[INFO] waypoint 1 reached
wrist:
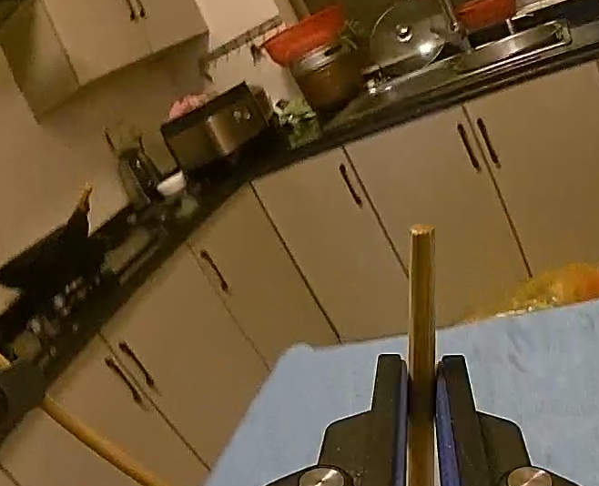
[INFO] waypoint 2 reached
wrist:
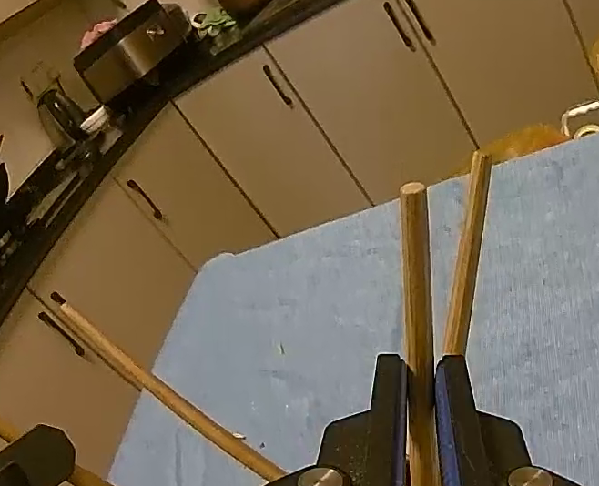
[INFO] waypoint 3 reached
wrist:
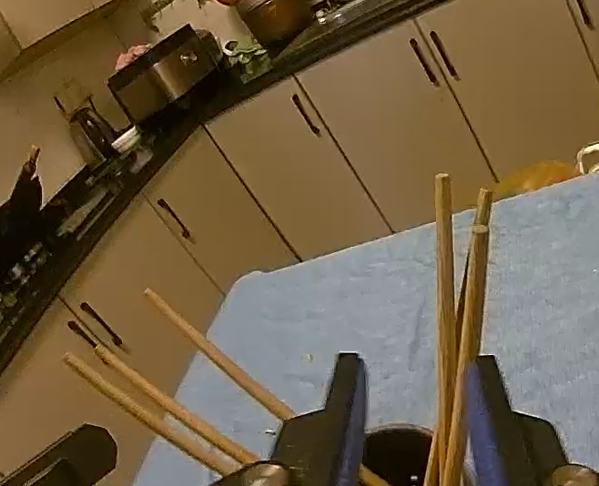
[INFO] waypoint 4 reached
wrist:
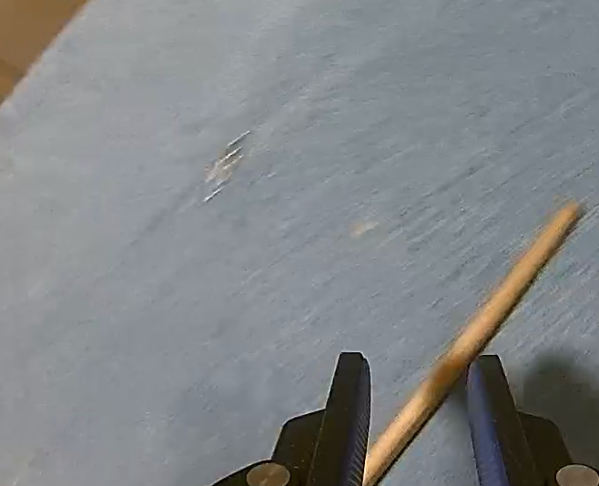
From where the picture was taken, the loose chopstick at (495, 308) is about fifteen centimetres away.
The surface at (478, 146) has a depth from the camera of seventeen centimetres.
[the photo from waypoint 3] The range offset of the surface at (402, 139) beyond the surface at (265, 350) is ninety-four centimetres.
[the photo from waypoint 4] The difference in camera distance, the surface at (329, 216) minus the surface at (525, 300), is four centimetres.
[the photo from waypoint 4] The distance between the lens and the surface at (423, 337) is sixteen centimetres.
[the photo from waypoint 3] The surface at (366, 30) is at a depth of one hundred thirty-two centimetres.
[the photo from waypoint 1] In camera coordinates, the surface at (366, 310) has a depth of one hundred eighty-three centimetres.
